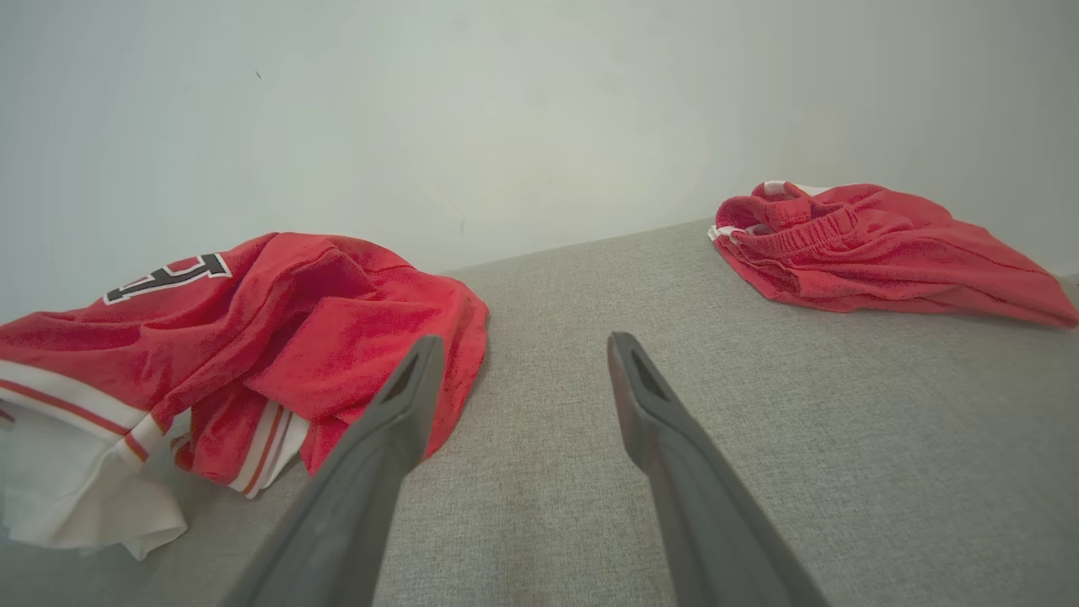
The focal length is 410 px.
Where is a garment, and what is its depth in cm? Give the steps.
Position in the image: (260, 335)
Edges: (190, 260), (269, 482)
Apparent size = √((269 - 190)² + (482 - 260)²) = 236 px
Real size ≈ 13.3 cm
Depth = focal length × real size / apparent size = 410 × 13.3 / 236 = 23.1 cm
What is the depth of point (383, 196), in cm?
56.5
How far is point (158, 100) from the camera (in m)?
0.503
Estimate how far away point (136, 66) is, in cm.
48.2
